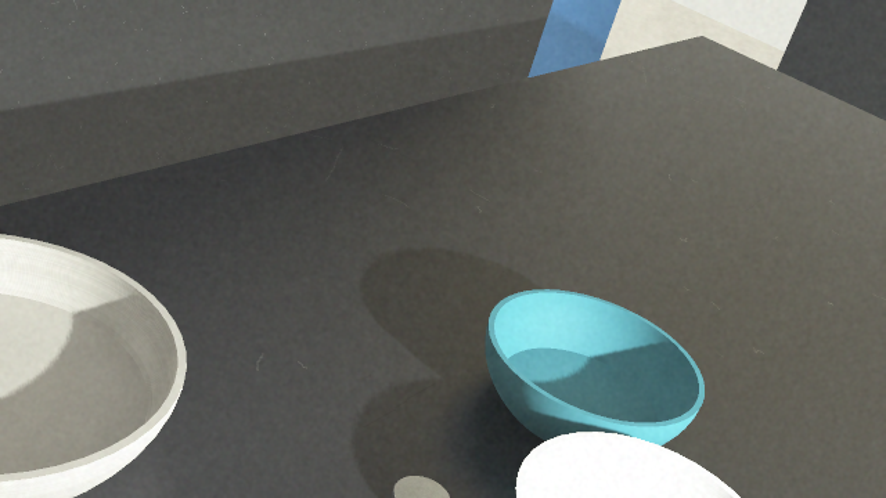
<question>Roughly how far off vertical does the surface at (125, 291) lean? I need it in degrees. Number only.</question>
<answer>11</answer>
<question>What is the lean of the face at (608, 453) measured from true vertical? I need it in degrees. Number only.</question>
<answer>22</answer>
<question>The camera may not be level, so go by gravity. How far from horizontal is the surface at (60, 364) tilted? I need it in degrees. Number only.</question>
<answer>0</answer>
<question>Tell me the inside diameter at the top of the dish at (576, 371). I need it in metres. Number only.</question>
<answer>0.093</answer>
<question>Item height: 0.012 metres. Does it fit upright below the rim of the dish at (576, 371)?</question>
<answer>Yes.</answer>
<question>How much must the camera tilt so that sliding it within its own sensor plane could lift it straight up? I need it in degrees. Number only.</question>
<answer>28</answer>
